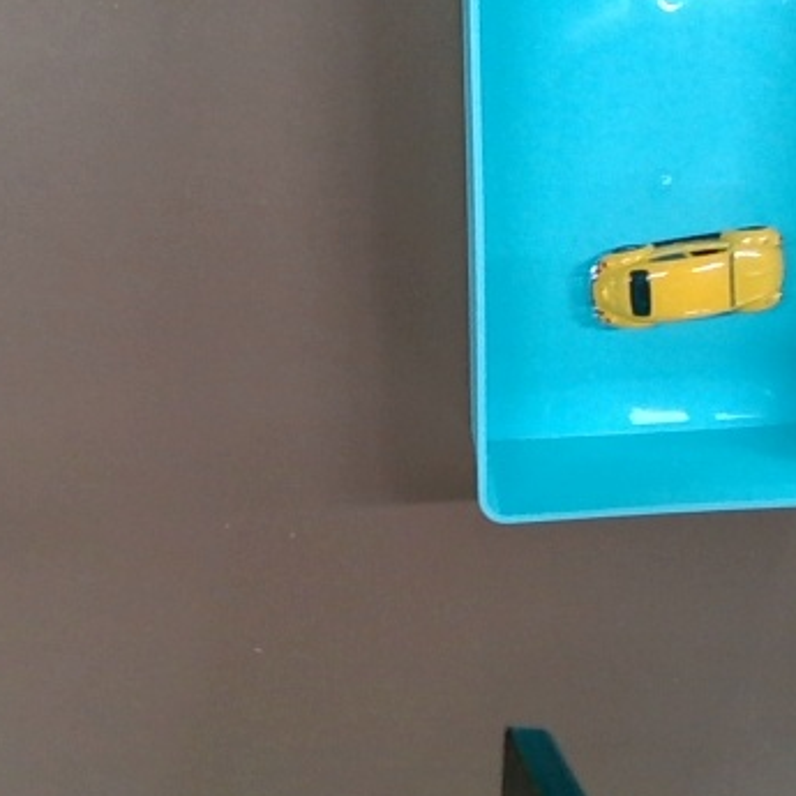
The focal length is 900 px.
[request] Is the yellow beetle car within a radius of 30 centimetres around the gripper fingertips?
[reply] No.
